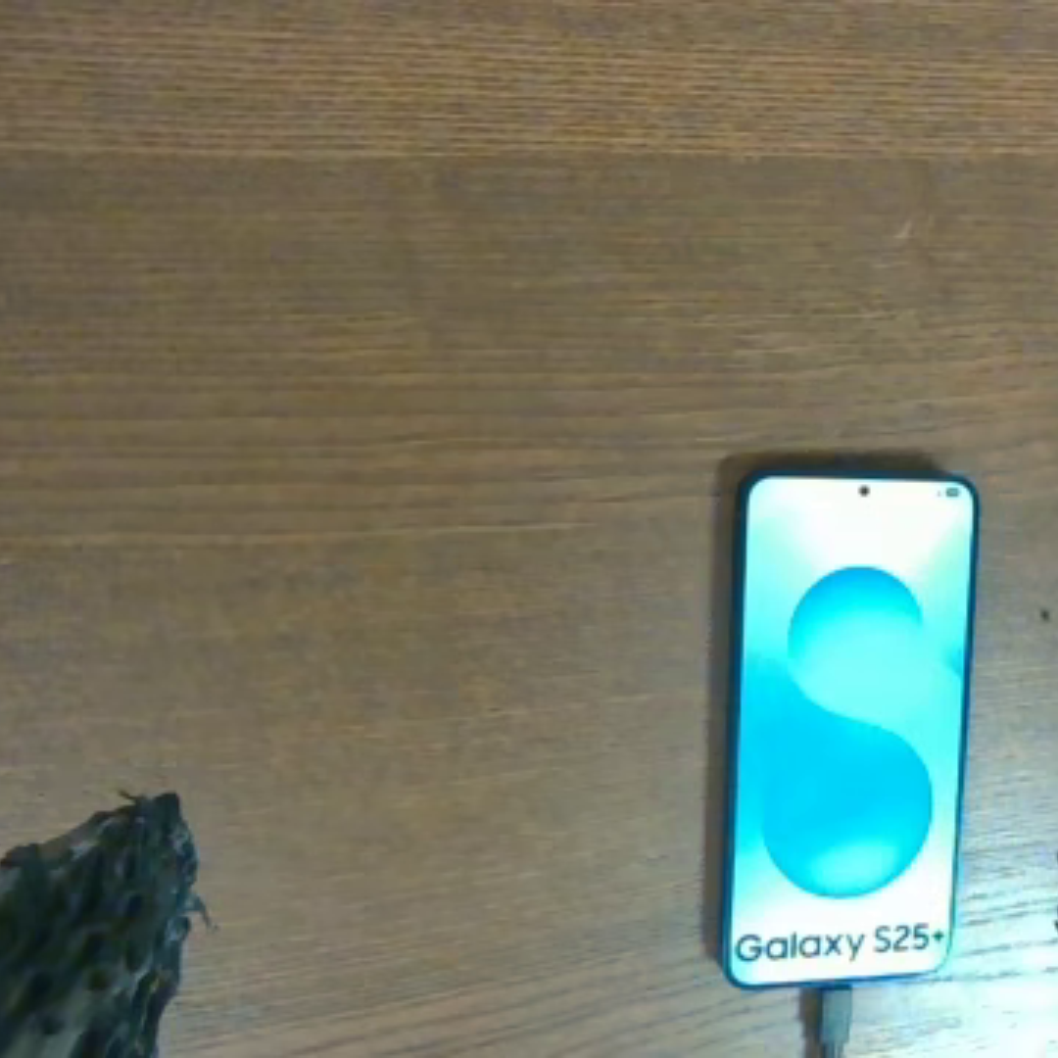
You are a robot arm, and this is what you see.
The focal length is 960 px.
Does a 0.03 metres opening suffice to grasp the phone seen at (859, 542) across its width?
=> nope
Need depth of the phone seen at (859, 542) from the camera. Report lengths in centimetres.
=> 28.7 centimetres
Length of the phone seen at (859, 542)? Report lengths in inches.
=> 6.2 inches
